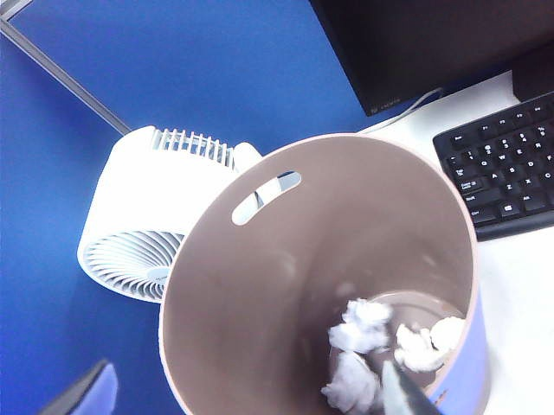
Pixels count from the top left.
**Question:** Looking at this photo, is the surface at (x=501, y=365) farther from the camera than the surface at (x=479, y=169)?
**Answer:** No

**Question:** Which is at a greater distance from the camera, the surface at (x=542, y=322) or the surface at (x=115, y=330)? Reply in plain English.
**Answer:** The surface at (x=115, y=330).

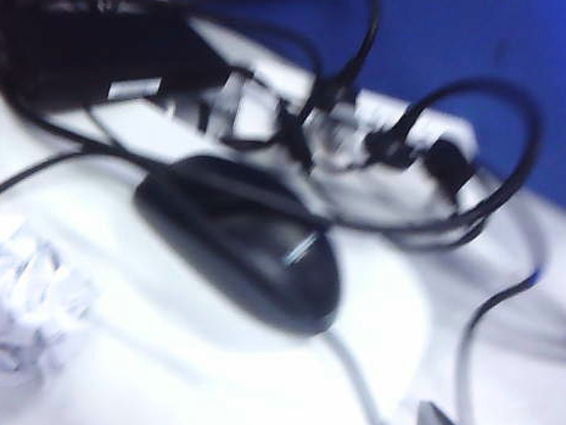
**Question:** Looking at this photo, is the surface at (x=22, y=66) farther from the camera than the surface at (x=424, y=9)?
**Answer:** No

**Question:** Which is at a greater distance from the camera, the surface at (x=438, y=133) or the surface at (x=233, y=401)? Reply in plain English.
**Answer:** The surface at (x=438, y=133).

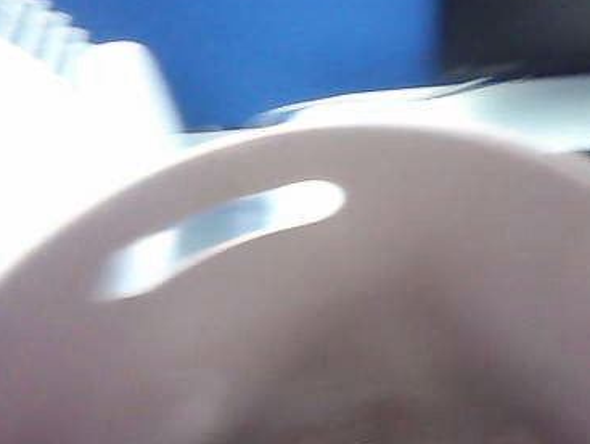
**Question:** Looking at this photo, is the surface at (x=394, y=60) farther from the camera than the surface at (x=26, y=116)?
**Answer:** Yes

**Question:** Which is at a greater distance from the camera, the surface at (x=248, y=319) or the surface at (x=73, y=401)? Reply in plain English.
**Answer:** The surface at (x=248, y=319).

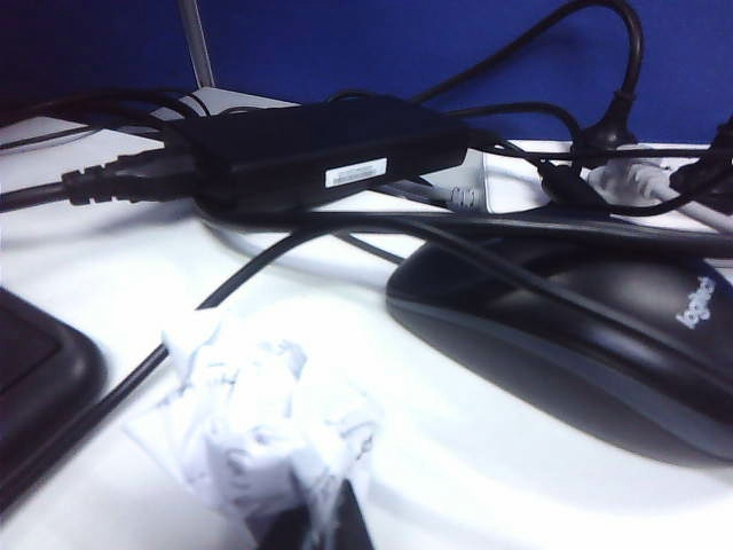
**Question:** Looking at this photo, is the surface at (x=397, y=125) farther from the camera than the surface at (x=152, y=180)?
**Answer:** Yes

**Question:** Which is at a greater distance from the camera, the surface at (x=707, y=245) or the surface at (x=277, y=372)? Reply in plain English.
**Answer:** The surface at (x=707, y=245).

